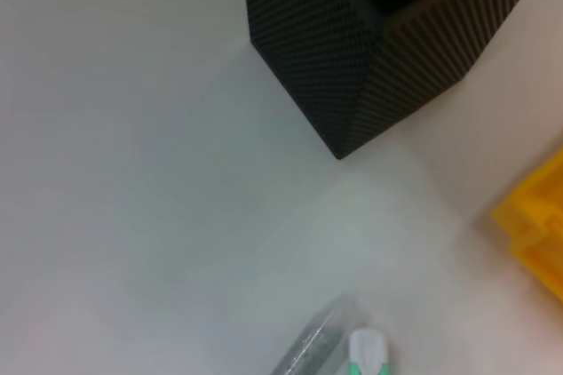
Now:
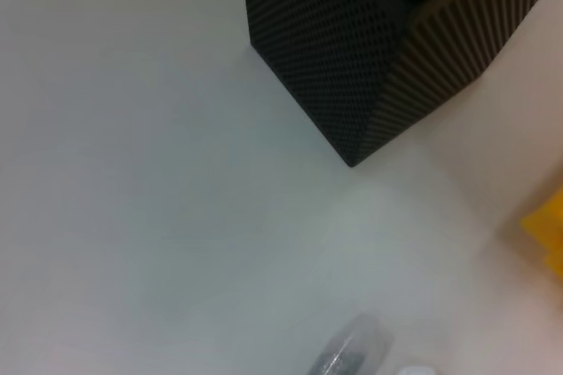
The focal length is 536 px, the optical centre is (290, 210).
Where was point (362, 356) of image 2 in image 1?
[341, 331]
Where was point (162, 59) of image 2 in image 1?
[168, 54]
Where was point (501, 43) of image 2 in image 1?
[478, 49]
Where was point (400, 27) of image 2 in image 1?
[375, 34]
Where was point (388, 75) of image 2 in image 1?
[368, 75]
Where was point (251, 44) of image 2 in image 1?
[251, 42]
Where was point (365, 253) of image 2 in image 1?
[349, 239]
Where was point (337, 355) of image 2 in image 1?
[318, 330]
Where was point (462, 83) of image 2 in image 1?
[443, 85]
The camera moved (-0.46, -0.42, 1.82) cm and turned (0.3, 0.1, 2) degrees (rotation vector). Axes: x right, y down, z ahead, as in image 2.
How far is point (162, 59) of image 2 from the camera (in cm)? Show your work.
Same point in image 1: (168, 54)
Lens distortion: small
Corrected for the turn = (168, 54) rotated by (-0.3, -0.1, -2) degrees = (162, 61)
Shift in y = 61 - 59 = 2 px, too small to triangulate
Depth by eye ~ 23.3 cm
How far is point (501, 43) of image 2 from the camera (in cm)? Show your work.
Same point in image 1: (478, 49)
Lens distortion: small
Corrected for the turn = (478, 49) rotated by (-0.3, -0.1, -2) degrees = (471, 46)
Shift in x = 471 - 501 = -30 px
Pixels from centre = 471 - 290 = 181 px
Depth = (focal length * move right - pixels from centre * move ahead) / shift = (536 * (-0.46) - 181 * 1.82) / (-30) = (-246.56 - 329.42) / (-30) = -575.98 / (-30) = 19.2 cm
